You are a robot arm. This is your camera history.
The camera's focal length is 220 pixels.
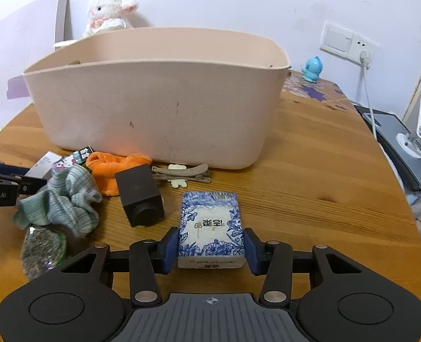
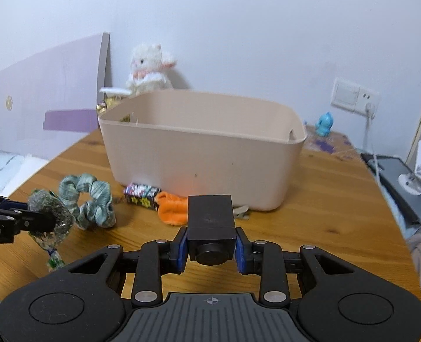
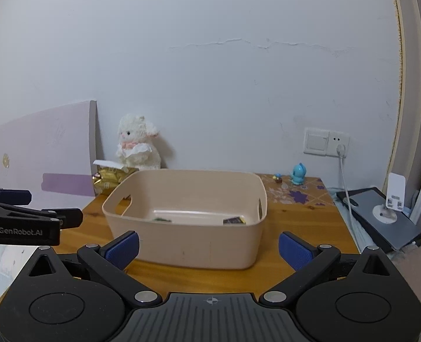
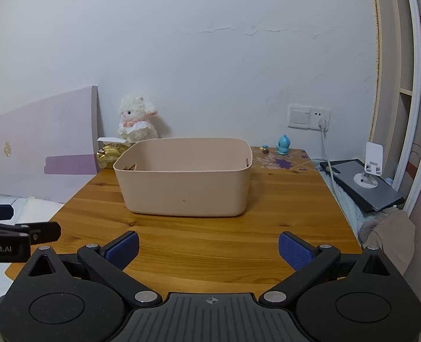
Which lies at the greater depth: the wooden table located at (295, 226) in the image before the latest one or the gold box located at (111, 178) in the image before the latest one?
Farther: the gold box

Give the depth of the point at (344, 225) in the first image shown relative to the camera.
The depth is 19.4 cm.

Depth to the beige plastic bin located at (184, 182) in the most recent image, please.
About 41.1 cm from the camera.

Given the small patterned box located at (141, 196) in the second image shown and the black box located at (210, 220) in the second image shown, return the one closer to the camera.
The black box is in front.

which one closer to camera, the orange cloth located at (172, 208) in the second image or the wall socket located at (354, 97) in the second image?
Closer: the orange cloth

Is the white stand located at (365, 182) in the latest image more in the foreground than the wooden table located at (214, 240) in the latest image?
no

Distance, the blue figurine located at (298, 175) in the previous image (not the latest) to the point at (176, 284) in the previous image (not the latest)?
Estimated: 51.6 cm.

